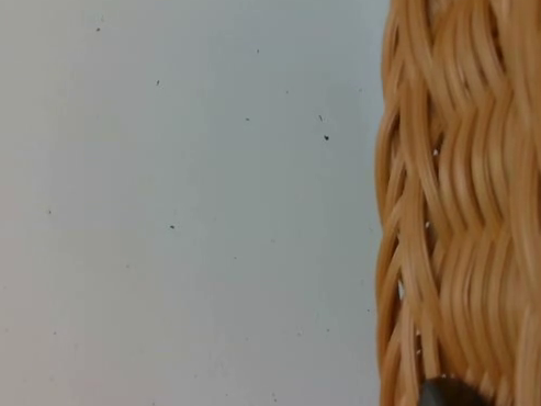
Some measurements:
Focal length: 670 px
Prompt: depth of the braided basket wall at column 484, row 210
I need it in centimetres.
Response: 10.0

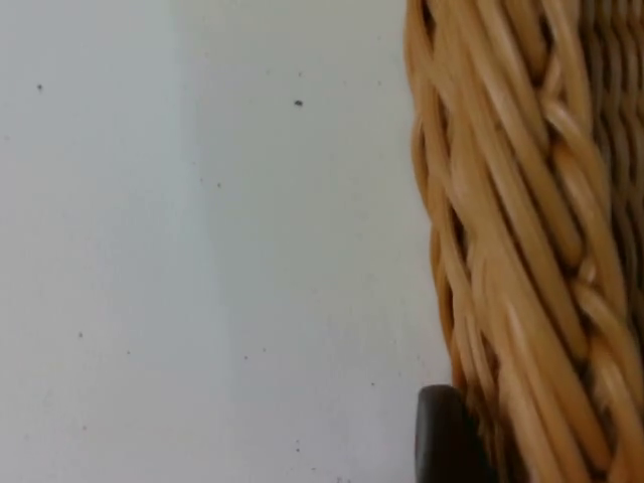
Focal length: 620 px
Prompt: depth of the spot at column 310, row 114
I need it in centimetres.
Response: 13.4

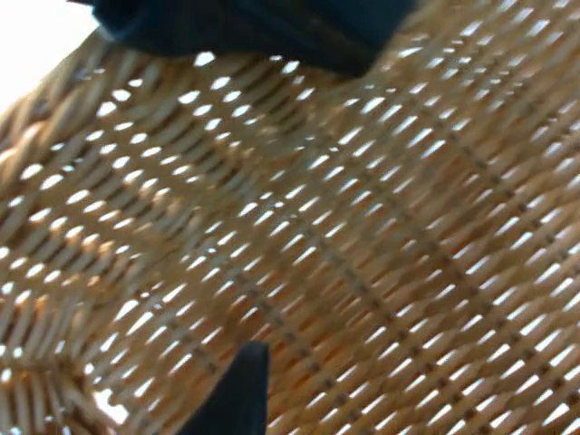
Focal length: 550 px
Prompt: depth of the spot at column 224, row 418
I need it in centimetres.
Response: 8.4

